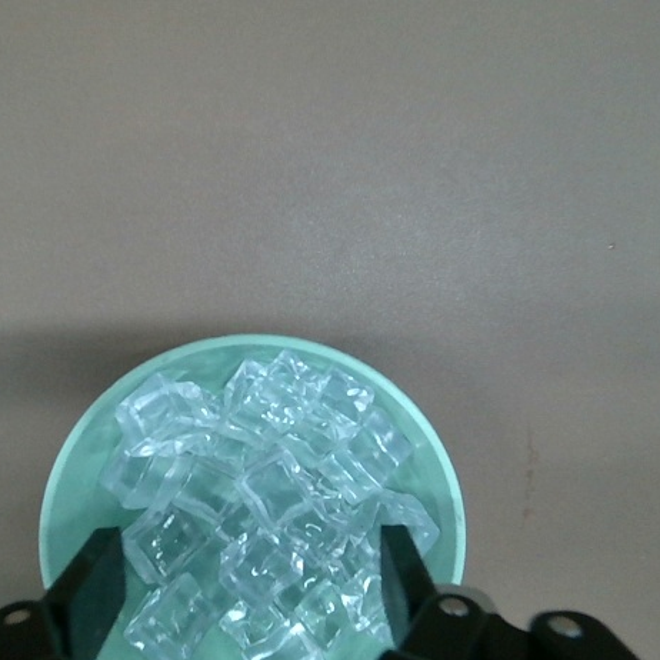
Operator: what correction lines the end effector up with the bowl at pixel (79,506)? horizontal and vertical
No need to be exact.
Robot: Left: 6cm and up: 1cm
